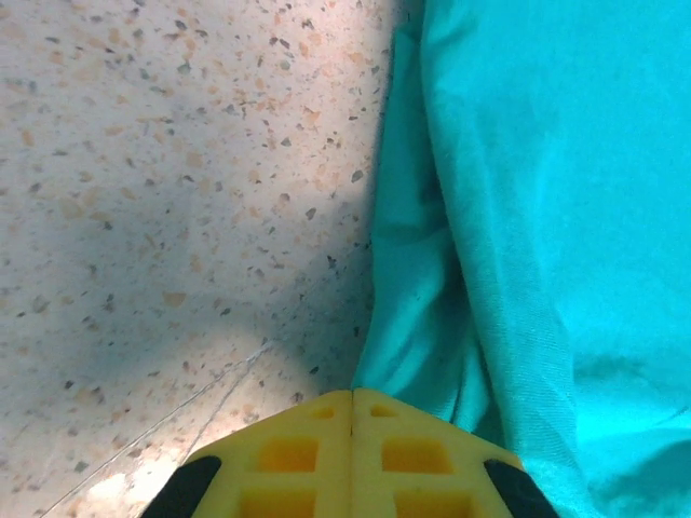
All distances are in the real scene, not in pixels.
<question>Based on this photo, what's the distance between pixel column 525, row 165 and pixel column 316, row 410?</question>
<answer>10.1 centimetres</answer>
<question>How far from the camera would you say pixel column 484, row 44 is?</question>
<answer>13.1 centimetres</answer>
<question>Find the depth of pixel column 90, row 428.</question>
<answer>9.8 centimetres</answer>
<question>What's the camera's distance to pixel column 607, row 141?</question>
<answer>15.7 centimetres</answer>
